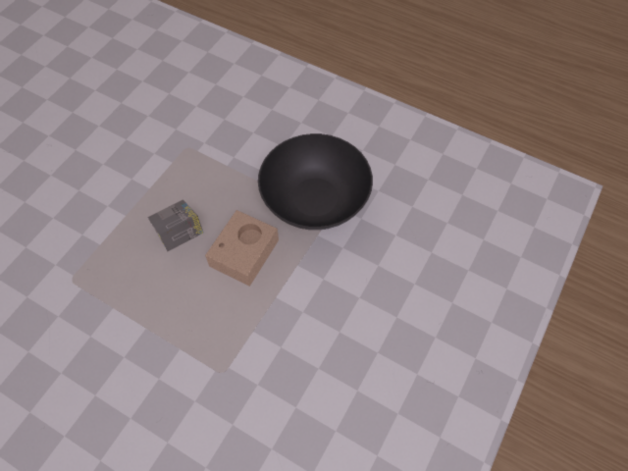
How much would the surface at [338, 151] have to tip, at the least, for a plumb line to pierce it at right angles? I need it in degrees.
60°

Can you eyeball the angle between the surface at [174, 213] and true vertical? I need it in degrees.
54°

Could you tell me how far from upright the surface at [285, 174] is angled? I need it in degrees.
48°

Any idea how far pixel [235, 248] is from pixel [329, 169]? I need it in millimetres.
209mm

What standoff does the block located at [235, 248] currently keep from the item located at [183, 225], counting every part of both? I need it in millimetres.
38mm

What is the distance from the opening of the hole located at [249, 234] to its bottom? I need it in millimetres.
17mm

